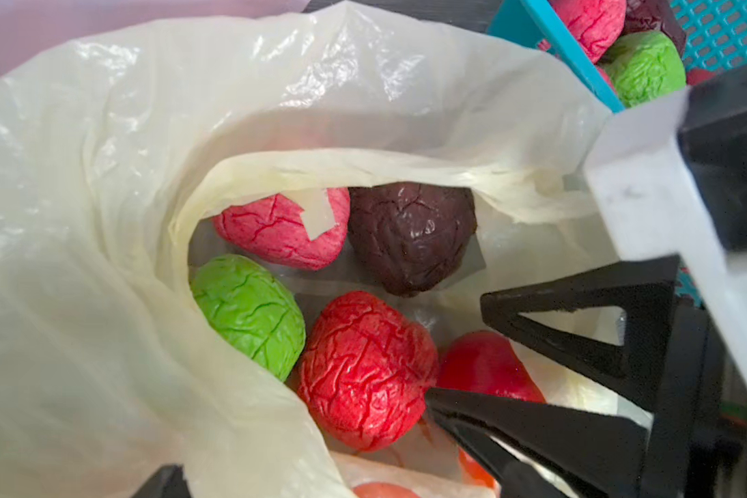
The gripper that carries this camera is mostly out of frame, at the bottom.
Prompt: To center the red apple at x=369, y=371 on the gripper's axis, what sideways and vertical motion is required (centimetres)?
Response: right: 1.5 cm, down: 4.5 cm

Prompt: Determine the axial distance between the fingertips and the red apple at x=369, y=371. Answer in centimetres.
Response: about 8.4 cm

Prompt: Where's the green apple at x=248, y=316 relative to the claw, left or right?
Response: left

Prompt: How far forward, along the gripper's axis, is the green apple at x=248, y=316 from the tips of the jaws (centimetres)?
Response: about 8.4 cm

